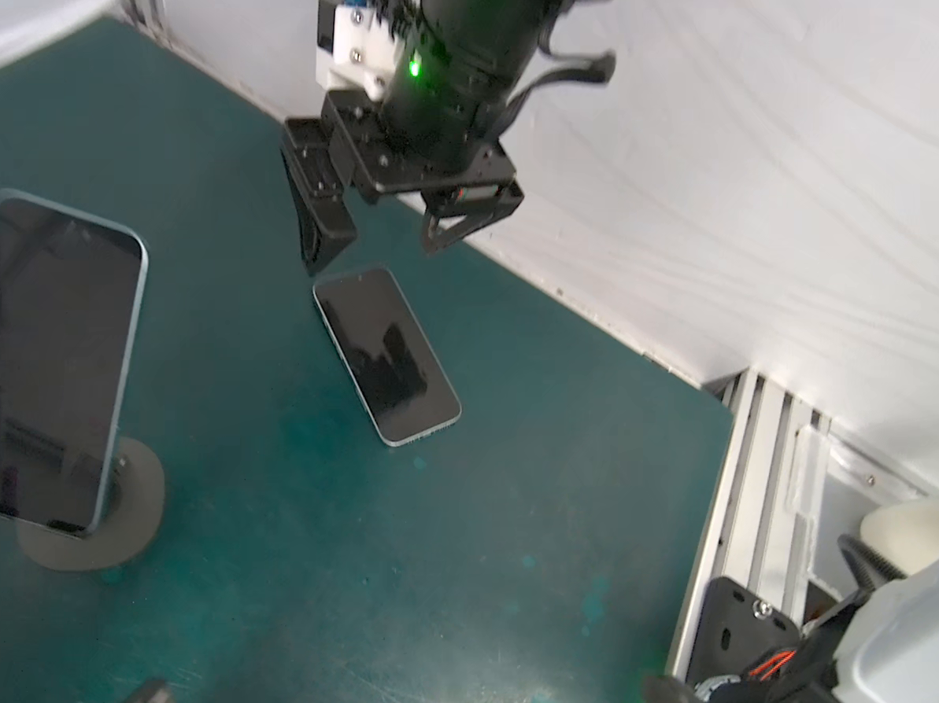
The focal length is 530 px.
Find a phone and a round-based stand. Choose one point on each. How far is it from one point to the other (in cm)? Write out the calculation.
Phone: at (62, 263), depth ≈ 24.1 cm
Round-based stand: at (135, 509), depth ≈ 33.3 cm
Difference across the image ≈ 12.2 cm
Depth difference = 33.3 - 24.1 = 9.2 cm
Straight-line distance = √(difference across the image² + depth difference²) = √(12.2² + 9.2²) = 15.3 cm
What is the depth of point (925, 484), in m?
0.491
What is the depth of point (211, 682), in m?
0.303
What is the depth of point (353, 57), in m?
0.308
